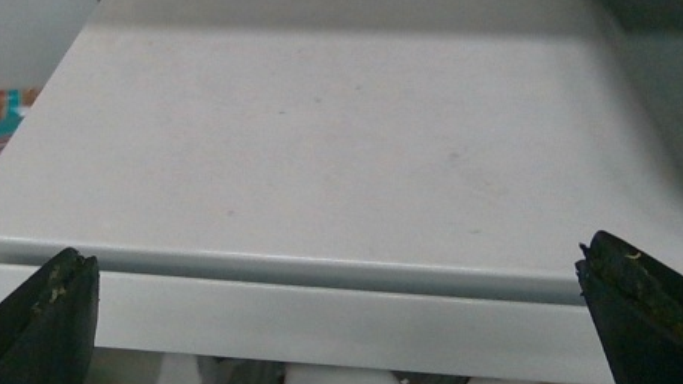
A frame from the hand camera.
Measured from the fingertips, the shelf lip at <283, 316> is 106 mm away.
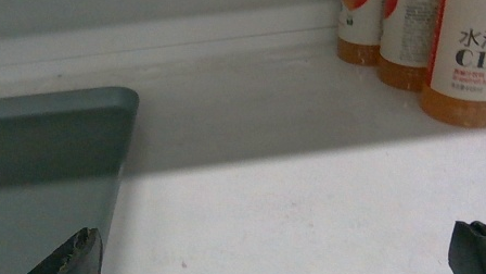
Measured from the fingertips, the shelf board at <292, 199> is 175 mm away.
